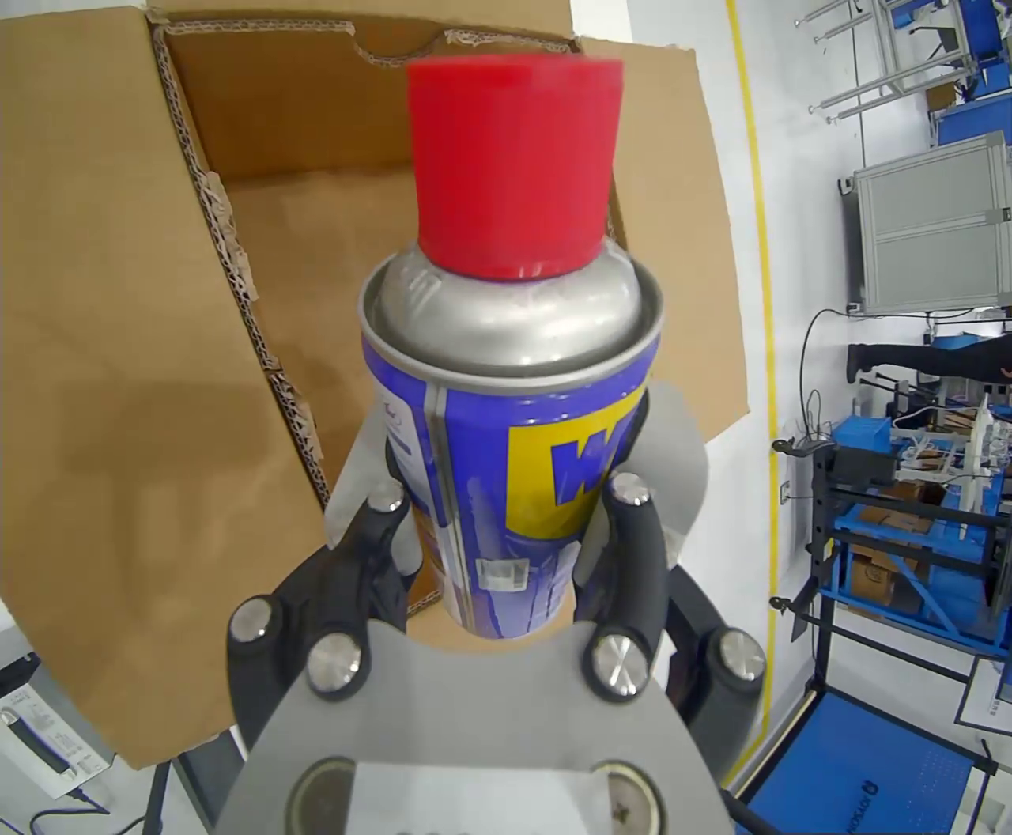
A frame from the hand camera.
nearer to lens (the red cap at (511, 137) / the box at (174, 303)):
The red cap
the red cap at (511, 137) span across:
3.3 centimetres
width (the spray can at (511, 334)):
5.7 centimetres
